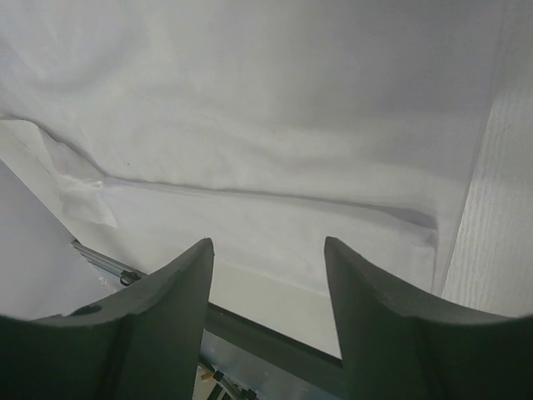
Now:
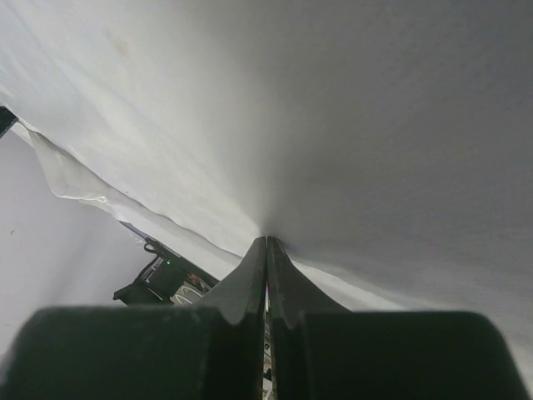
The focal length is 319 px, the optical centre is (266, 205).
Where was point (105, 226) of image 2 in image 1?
[77, 267]
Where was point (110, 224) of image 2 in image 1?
[82, 266]
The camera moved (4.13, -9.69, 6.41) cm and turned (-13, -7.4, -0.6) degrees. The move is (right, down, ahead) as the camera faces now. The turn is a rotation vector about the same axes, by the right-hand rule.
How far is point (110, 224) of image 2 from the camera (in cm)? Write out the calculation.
In image 1: (82, 266)
Lens distortion: small
Corrected for the turn = (82, 266) rotated by (13, 7.4, 0.6) degrees = (136, 190)
Shift in y = 190 − 224 = -34 px
Pixels from centre = 190 − 205 = -15 px
Depth = (focal length × move down − pixels from centre × move ahead) / shift = (319 × (-9.69) − (-15) × 6.41) / (-34) = (-3091.11 − (-96.15)) / (-34) = -2994.96 / (-34) = 88.1 cm
